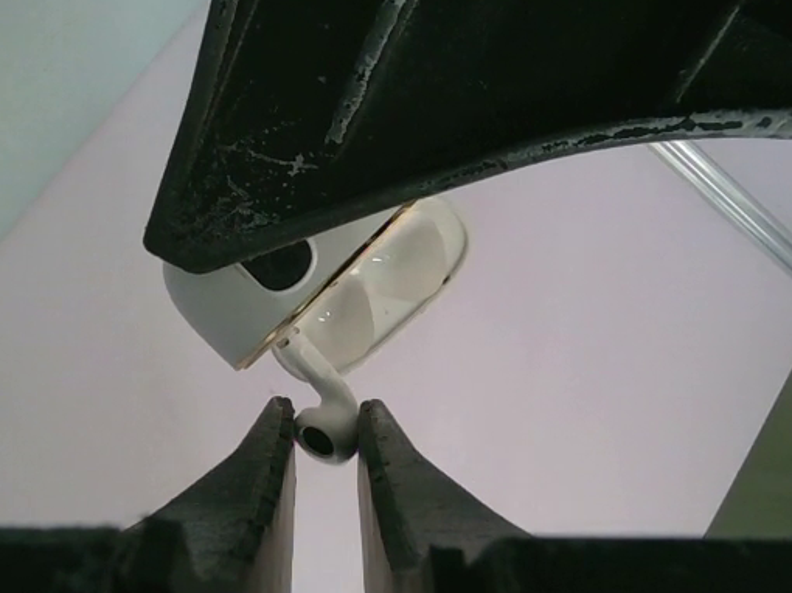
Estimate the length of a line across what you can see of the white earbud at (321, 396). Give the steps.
Actual span ≈ 2.7 cm
Endpoints: (311, 342), (335, 463)
Span in pixels = √((335 − 311)² + (463 − 342)²) = 123 px
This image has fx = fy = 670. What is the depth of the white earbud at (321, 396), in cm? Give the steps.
Depth = focal length × actual span ÷ span in pixels = 670 × 2.7 ÷ 123 = 14.7 cm
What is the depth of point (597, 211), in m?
0.85
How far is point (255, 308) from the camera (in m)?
0.13
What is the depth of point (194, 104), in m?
0.11
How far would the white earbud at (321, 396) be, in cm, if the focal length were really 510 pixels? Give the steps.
Depth = focal length × actual span ÷ span in pixels = 510 × 2.7 ÷ 123 = 11.2 cm
